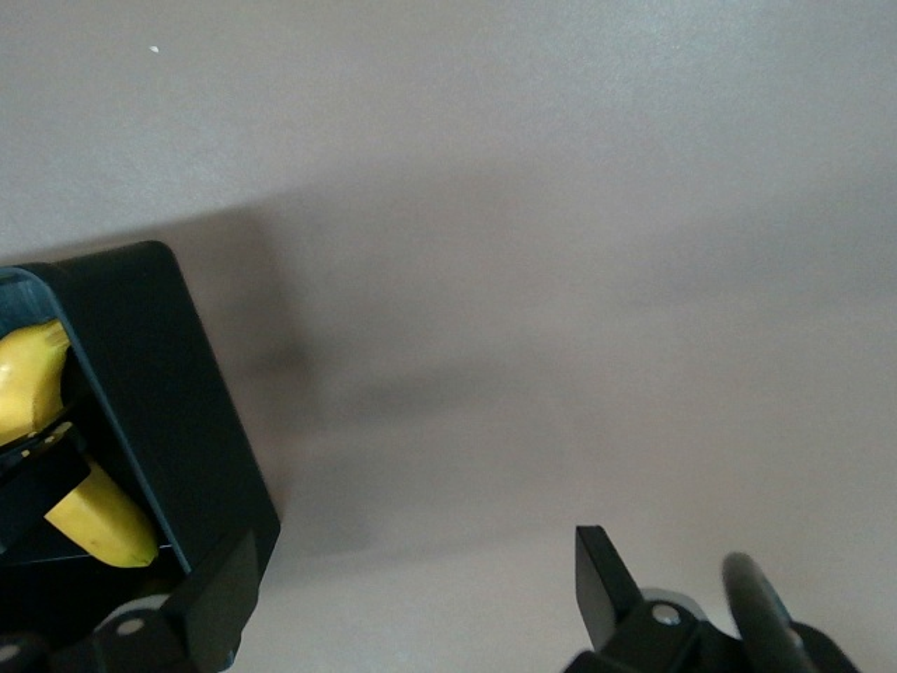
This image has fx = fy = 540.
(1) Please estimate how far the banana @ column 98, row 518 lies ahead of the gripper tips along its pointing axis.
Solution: roughly 15.4cm
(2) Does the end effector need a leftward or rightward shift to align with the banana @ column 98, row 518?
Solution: left
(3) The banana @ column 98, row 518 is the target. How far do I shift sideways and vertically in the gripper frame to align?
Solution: left 20.0cm; down 6.6cm
